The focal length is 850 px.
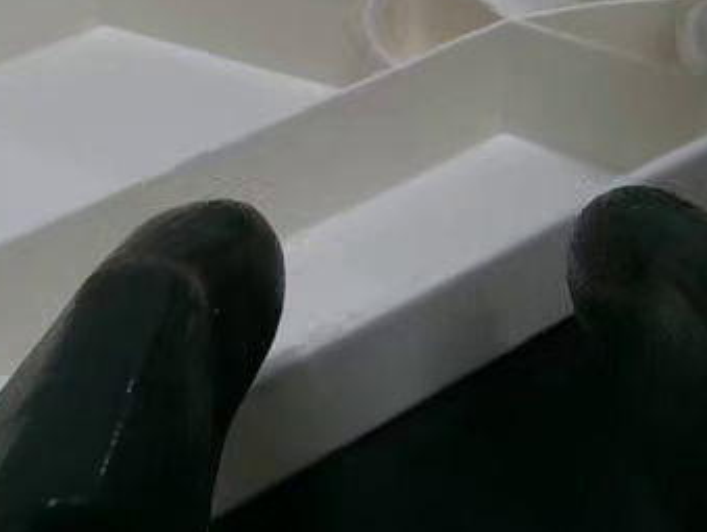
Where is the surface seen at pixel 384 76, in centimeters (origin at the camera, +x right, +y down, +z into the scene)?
(0.4, -2.4, 10.7)

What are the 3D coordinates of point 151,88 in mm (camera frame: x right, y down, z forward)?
(-35, -30, 143)

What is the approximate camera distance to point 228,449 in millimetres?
81

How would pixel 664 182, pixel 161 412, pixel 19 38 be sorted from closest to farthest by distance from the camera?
pixel 161 412, pixel 664 182, pixel 19 38

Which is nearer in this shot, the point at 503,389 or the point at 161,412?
the point at 161,412

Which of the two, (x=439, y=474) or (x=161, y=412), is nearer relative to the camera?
(x=161, y=412)

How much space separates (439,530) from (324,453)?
15mm

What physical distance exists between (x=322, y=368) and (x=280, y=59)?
0.075 meters

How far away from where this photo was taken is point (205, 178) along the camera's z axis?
98 mm

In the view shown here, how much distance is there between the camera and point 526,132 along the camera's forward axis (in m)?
0.126

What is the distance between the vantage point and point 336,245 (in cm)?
11.7

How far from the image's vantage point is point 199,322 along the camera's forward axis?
3.11 inches

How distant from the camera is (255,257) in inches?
3.82

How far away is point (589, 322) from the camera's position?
102 millimetres

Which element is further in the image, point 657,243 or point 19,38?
point 19,38

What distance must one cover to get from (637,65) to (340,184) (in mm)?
42

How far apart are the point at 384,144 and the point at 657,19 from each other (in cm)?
4.1

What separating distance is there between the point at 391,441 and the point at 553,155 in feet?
0.168

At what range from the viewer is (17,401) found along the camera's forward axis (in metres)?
0.065

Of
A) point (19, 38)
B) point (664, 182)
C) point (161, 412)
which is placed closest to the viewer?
point (161, 412)

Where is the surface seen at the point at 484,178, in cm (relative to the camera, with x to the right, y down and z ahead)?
(1.9, -1.3, 12.4)

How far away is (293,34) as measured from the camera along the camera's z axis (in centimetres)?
13.6
